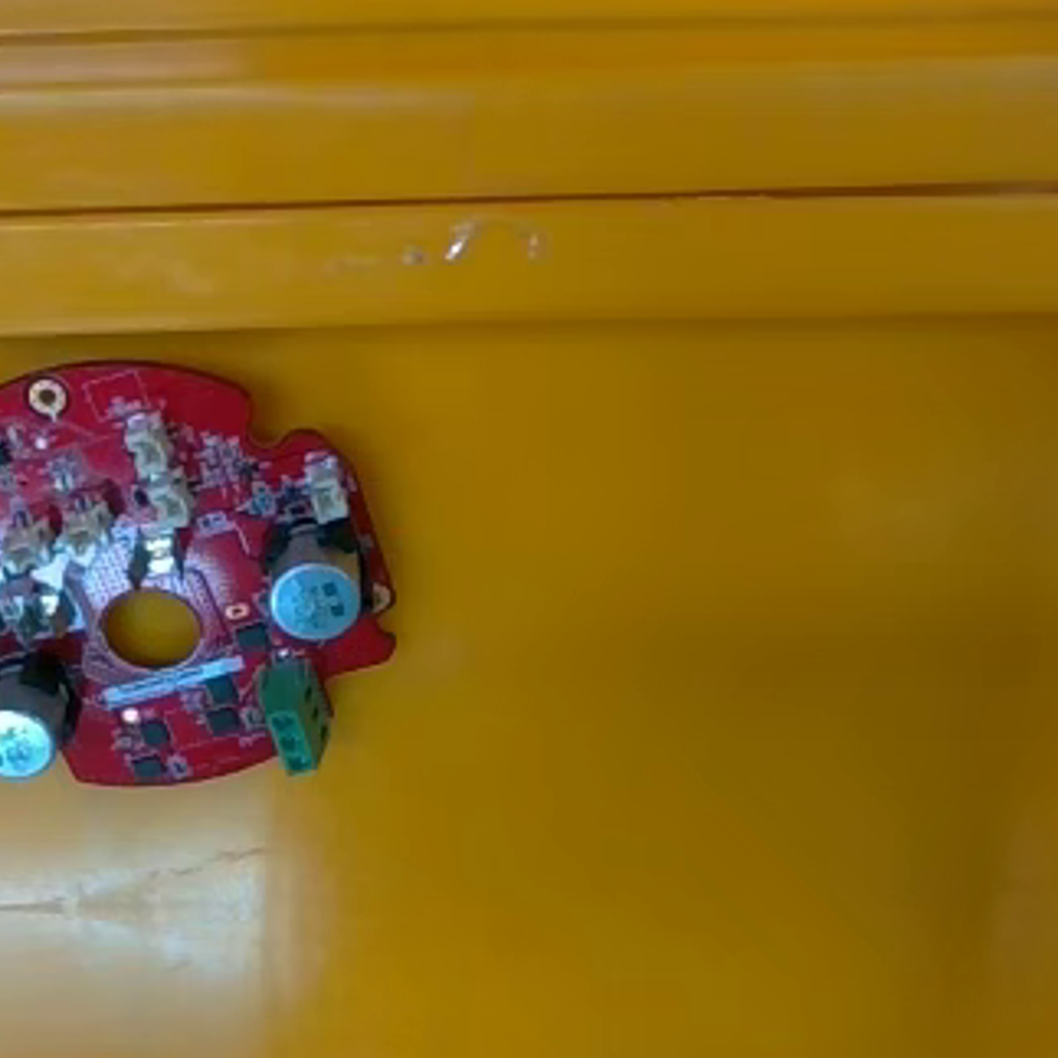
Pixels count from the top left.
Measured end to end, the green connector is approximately 2.1 centimetres.
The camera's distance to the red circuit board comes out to 22.4 centimetres.
